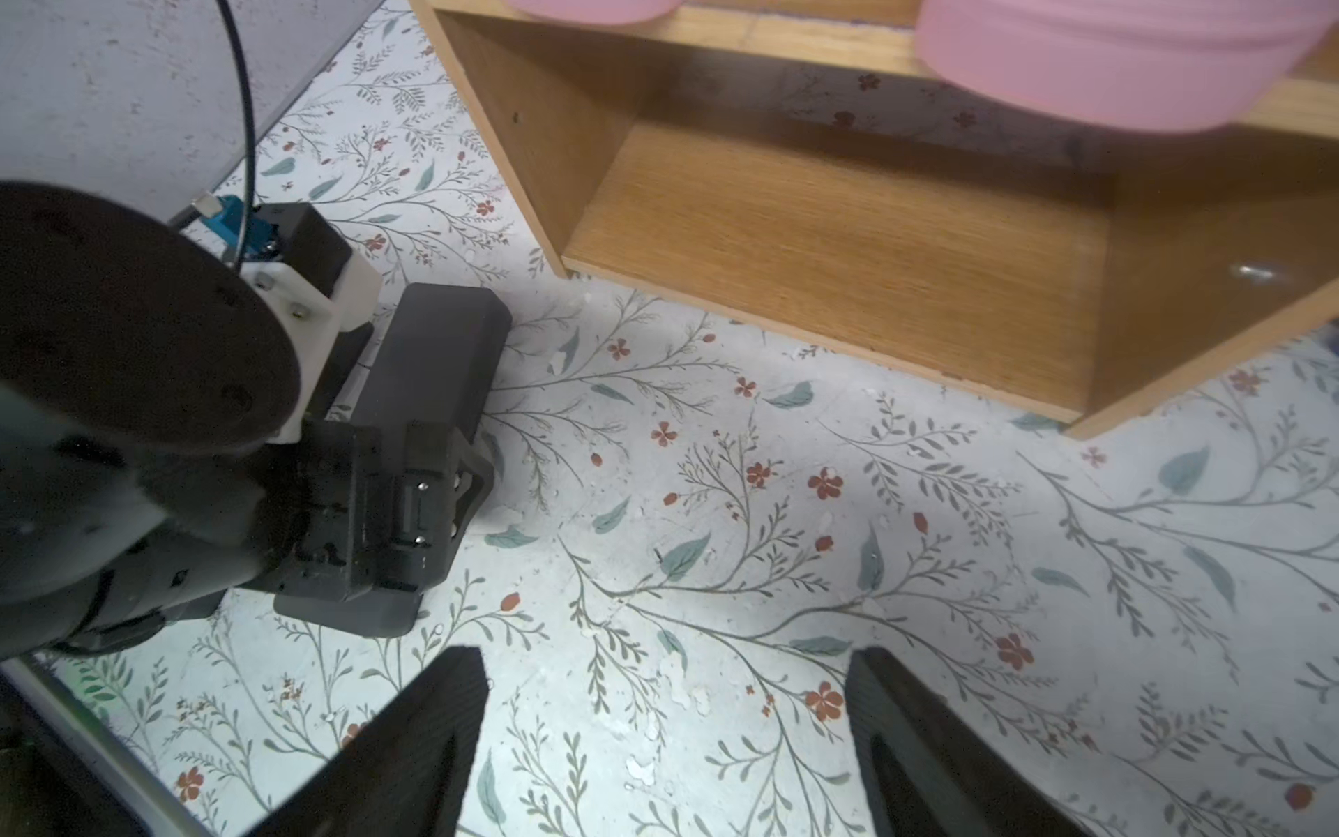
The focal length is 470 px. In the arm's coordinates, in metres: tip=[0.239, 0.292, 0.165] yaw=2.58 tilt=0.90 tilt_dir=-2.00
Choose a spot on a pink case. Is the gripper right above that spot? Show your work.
Pink case: at (1146, 65)
Going straight down, the gripper lands at: (716, 658)
Error right in the picture ≈ 0.102 m
Error up in the picture ≈ 0.107 m
Picture right, in the arm's axes = (cos(yaw), sin(yaw)) = (cos(2.58), sin(2.58)) = (-0.846, 0.533)
Picture up, in the arm's axes = (-sin(yaw), cos(yaw)) = (-0.533, -0.846)
Move = error right × picture right + error up × picture up = 0.102 × (-0.846, 0.533) + 0.107 × (-0.533, -0.846) = (-0.143, -0.036) m
Goal = tip + move = (0.239, 0.292) + (-0.143, -0.036) = (0.096, 0.256) m
Distance to move = √((-0.143)² + (-0.036)²) = 0.147 m
Lined up (within 0.02 m)? 0.147 ≥ 0.02, so no
